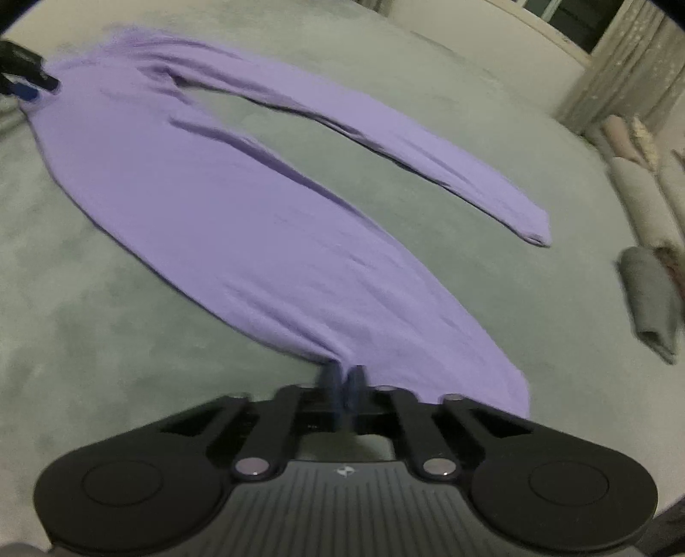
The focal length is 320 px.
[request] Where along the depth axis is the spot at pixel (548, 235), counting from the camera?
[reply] Around 0.33 m.
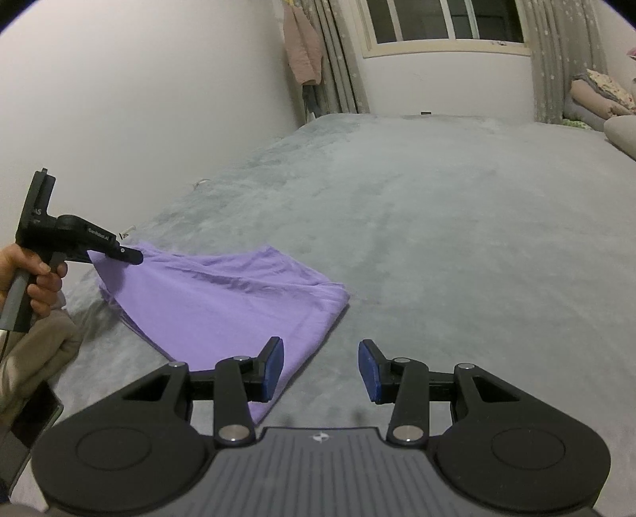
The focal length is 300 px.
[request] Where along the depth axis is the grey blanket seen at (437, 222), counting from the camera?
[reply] Around 0.38 m.
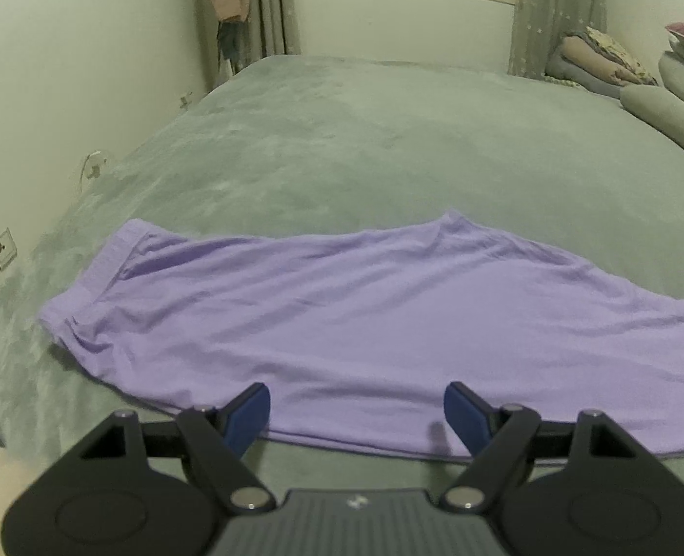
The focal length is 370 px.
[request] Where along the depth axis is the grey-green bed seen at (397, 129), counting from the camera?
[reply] Around 0.48 m.
